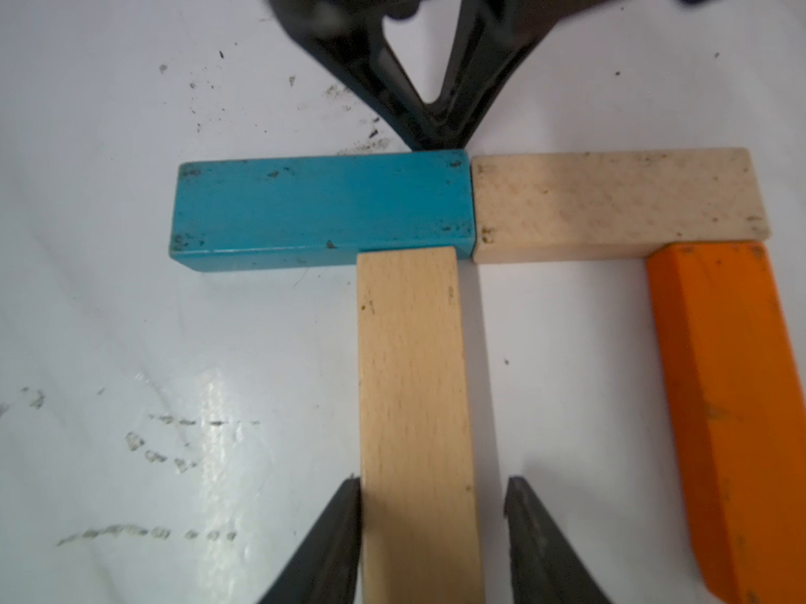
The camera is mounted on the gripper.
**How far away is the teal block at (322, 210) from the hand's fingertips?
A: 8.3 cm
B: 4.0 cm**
A: 8.3 cm

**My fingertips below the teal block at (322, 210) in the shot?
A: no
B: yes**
B: yes

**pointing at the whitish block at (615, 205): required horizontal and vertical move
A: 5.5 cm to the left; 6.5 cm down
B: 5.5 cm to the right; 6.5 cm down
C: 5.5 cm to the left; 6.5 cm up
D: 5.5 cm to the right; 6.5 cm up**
D: 5.5 cm to the right; 6.5 cm up

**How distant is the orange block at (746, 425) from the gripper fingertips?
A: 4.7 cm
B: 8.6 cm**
B: 8.6 cm

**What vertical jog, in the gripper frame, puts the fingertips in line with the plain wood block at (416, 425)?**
2.0 cm up.

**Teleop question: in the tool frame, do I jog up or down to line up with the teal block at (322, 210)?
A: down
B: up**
B: up

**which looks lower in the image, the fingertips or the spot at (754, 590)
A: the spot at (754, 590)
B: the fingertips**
A: the spot at (754, 590)

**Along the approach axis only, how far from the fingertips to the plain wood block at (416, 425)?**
0.6 cm.

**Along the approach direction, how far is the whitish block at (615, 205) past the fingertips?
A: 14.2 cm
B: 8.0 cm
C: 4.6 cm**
C: 4.6 cm

